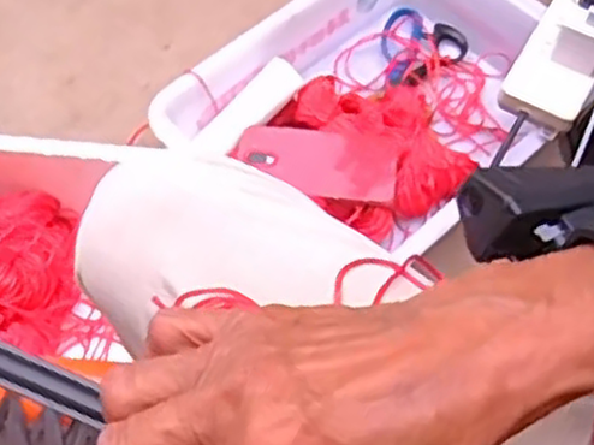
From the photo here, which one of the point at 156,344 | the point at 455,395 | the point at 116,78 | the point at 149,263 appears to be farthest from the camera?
the point at 116,78

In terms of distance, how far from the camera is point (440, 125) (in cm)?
98.5

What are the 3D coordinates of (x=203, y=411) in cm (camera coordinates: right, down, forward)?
(-2.9, 5.9, 26.7)

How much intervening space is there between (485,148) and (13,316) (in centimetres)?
54.1

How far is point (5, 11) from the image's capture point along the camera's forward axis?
107.0 cm

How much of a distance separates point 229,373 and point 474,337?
0.079m

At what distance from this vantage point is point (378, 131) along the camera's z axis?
91.4 centimetres

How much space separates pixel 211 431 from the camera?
0.869 feet

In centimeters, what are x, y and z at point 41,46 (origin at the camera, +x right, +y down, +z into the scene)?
(-31.6, -21.8, 104.5)

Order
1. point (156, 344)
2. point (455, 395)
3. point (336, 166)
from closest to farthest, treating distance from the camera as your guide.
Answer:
point (455, 395) → point (156, 344) → point (336, 166)

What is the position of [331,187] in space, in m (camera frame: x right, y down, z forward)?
(0.035, -0.036, 0.877)

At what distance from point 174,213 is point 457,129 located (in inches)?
25.14

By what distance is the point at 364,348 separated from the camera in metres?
0.276

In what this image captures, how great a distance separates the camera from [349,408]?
260mm

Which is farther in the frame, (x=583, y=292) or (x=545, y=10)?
(x=545, y=10)

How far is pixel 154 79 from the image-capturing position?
1006 millimetres

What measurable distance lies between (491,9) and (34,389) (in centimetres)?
80.4

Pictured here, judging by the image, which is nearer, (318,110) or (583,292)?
(583,292)

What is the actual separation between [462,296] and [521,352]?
0.026 metres

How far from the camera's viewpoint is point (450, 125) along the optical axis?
3.226 feet

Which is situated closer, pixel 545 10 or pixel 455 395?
pixel 455 395

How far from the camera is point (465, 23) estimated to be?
1.034 meters

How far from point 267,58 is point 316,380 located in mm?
728
